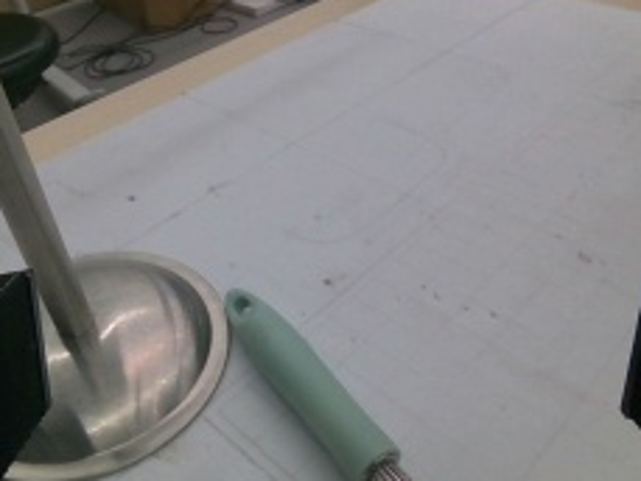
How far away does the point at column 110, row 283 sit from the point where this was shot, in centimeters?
33.3 cm
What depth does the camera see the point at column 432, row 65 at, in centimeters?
54.8 cm
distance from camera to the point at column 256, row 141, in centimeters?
45.9 cm
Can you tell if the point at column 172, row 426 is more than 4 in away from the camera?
yes
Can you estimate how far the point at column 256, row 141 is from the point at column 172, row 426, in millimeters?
249 mm
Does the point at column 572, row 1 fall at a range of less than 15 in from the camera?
no
